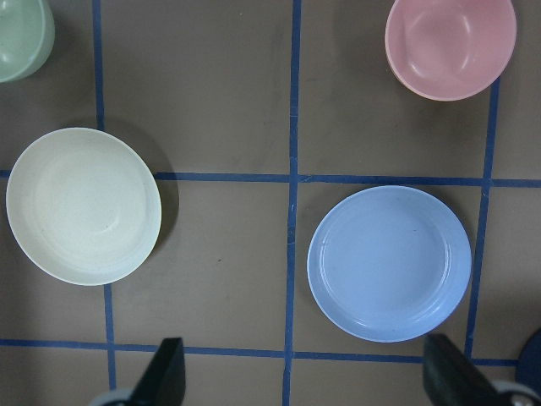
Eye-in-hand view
**Question:** How wide should I open the fingers to get around the blue plate at (389,263)? (Unit: m) Number only.
**Answer:** 0.200

**Question:** Grasp planning: width of the cream plate at (83,205)? (Unit: m) Number only.
**Answer:** 0.198

**Question:** Give me the depth of the blue plate at (389,263). (Unit: m) Number only.
**Answer:** 0.505

